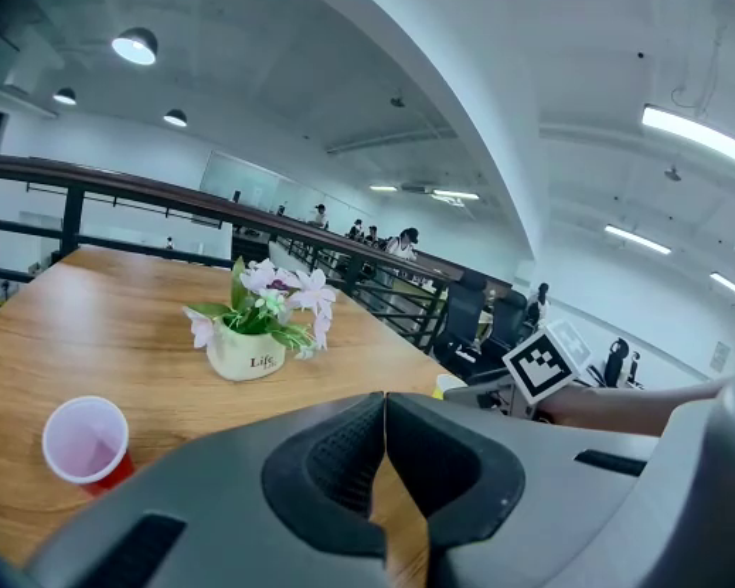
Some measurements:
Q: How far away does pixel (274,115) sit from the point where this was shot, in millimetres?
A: It's about 3957mm away.
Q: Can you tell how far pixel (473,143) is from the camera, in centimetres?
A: Looks like 150.7cm.
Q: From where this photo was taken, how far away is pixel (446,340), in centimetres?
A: Maybe 174.9cm.
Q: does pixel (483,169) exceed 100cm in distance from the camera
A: yes
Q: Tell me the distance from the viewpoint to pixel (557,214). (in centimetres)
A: About 380.6cm from the camera.
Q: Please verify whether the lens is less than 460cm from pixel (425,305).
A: yes
